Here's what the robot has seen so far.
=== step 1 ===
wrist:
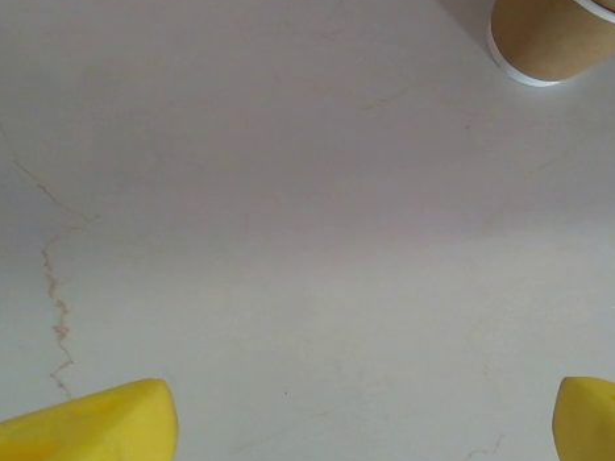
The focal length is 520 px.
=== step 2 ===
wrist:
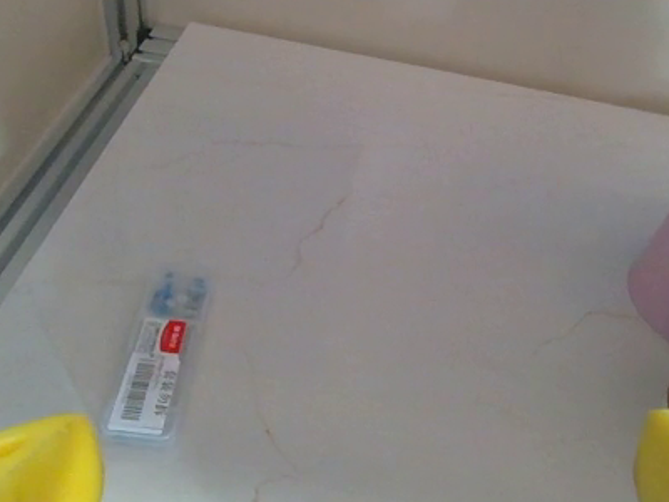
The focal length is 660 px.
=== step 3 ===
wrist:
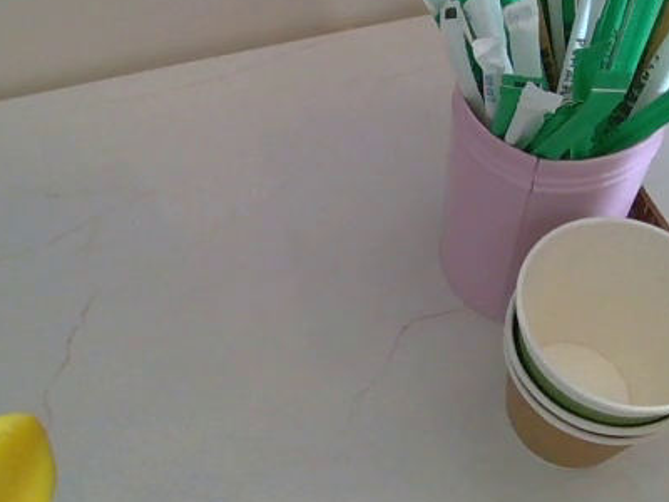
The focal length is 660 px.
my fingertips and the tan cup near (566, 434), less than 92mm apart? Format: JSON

{"answer": false}

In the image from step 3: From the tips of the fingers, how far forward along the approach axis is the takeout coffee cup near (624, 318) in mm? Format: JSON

{"answer_mm": 197}

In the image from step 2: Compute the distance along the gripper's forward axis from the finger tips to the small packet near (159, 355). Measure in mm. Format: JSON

{"answer_mm": 248}

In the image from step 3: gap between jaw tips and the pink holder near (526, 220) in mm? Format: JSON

{"answer_mm": 243}

